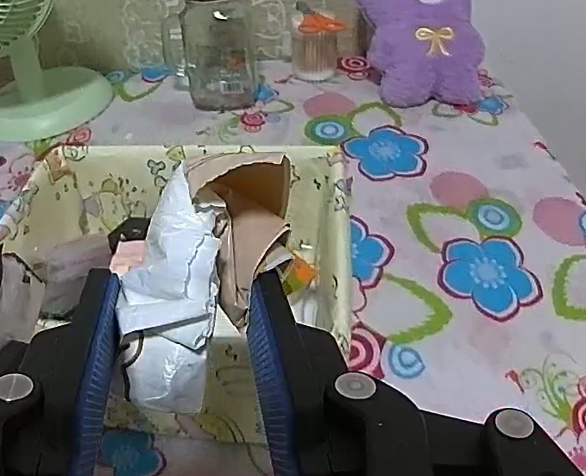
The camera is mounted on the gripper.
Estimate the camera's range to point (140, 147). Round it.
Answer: About 32 centimeters.
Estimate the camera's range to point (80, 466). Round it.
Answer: About 7 centimeters.
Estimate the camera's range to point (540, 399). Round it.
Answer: About 29 centimeters.
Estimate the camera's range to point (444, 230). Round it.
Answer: About 41 centimeters.
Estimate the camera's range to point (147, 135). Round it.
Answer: About 53 centimeters.
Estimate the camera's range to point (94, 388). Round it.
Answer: About 8 centimeters.
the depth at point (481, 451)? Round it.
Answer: About 8 centimeters.
